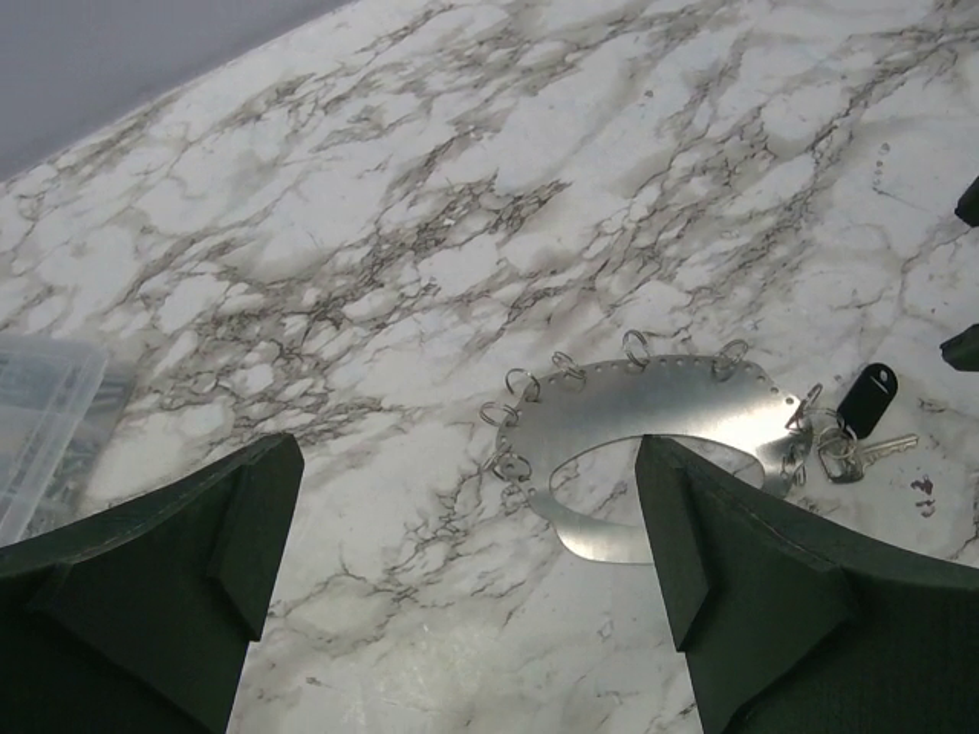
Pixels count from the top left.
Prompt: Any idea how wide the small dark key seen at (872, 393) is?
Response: I'd estimate 2.2 cm.

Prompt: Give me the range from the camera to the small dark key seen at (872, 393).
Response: Approximately 32.3 cm.

